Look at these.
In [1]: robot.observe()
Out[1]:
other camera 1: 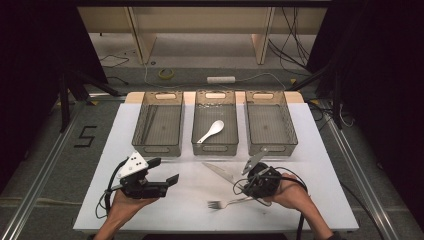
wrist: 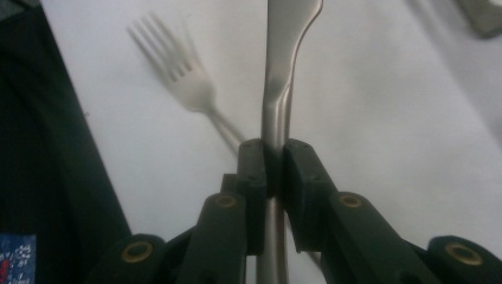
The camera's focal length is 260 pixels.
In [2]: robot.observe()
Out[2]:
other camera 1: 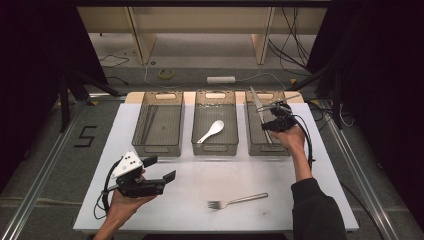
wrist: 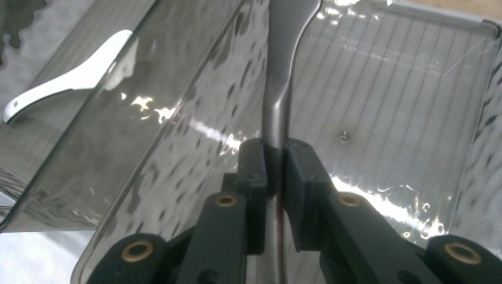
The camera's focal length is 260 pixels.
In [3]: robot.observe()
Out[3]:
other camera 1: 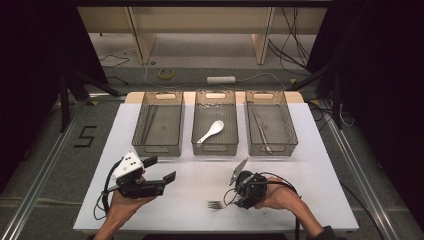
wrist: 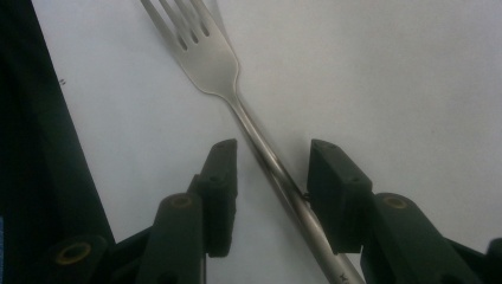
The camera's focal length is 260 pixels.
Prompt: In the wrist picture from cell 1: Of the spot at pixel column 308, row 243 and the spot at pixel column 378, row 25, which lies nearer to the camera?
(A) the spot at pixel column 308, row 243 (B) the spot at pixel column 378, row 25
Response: A

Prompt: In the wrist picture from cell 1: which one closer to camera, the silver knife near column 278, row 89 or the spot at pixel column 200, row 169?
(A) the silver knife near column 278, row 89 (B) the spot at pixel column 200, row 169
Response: A

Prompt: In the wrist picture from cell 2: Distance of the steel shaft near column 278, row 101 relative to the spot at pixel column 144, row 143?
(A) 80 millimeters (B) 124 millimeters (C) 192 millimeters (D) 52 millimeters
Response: B

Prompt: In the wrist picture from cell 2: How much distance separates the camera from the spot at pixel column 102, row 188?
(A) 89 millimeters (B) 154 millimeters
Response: B

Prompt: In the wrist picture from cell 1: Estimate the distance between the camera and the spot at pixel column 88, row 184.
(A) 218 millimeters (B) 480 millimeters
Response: A

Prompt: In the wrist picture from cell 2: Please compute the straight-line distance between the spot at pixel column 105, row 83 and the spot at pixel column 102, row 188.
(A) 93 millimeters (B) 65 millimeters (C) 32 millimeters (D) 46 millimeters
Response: B

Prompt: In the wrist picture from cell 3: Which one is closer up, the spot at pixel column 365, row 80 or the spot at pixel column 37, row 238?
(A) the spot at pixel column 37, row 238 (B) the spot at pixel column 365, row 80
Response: B

